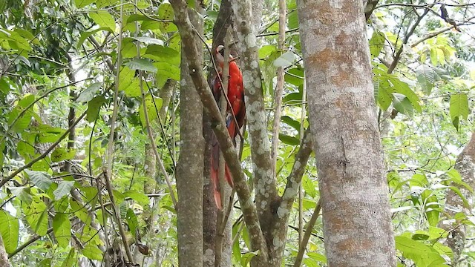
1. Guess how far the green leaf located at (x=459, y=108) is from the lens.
Approximately 396 cm
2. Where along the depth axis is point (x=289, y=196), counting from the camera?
Approximately 344 cm
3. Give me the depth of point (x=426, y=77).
Approximately 390 cm
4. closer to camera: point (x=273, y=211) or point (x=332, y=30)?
Point (x=332, y=30)
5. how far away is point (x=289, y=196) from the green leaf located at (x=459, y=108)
Approximately 104 cm
